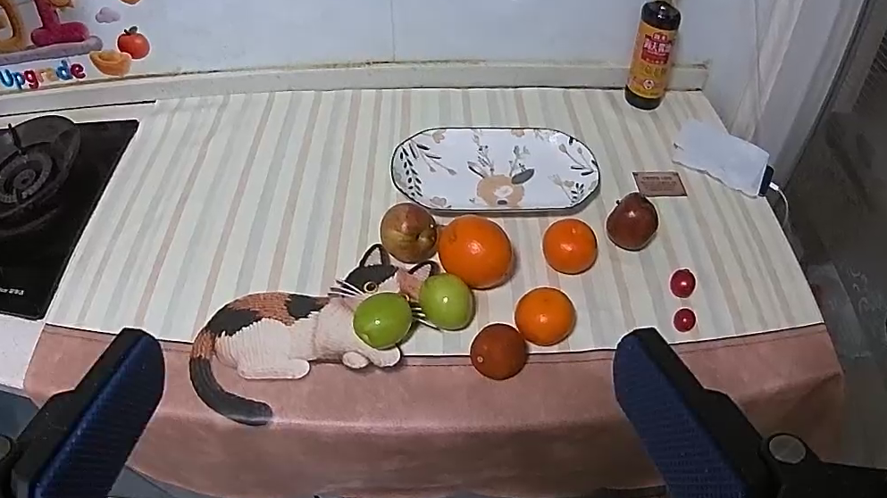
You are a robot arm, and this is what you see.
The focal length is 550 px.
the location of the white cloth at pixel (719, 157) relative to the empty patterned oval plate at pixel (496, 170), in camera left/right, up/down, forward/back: 34.8 cm to the right, 2.0 cm up and 2.1 cm back
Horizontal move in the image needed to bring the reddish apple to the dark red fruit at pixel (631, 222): right.
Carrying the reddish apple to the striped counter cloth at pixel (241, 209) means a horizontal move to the left in the frame.
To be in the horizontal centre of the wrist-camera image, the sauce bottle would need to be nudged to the left.
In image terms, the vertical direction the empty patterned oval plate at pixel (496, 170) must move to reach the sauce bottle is up.
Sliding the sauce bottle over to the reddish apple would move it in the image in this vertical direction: down.
